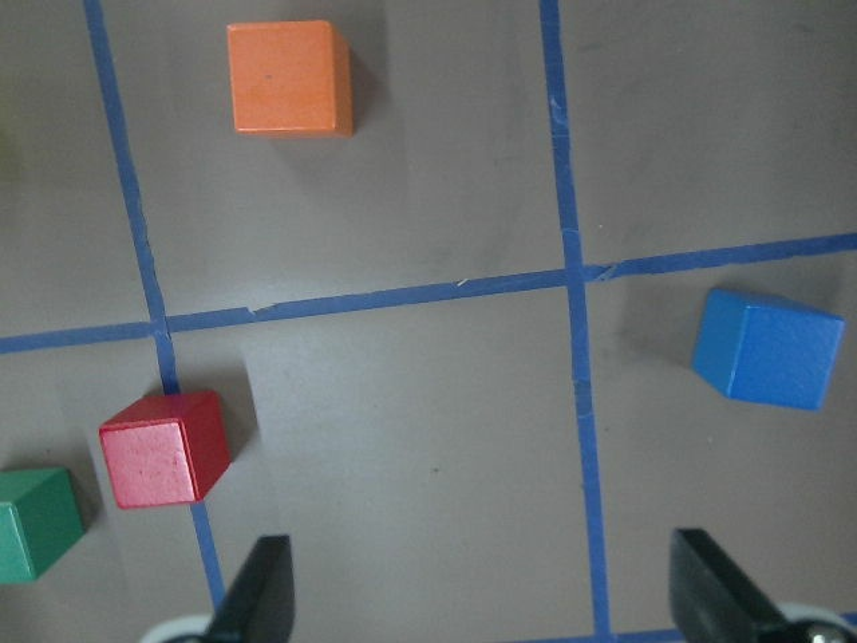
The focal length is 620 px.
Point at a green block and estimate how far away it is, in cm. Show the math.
Location: (40, 519)
Edges: (41, 469), (41, 574)
Apparent size = 574 - 469 = 105 px
Real size ≈ 6.2 cm
Depth = focal length · real size / apparent size = 620 · 6.2 / 105 = 36.6 cm
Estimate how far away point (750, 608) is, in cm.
11.0
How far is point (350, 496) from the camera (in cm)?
38.9
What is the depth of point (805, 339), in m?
0.304
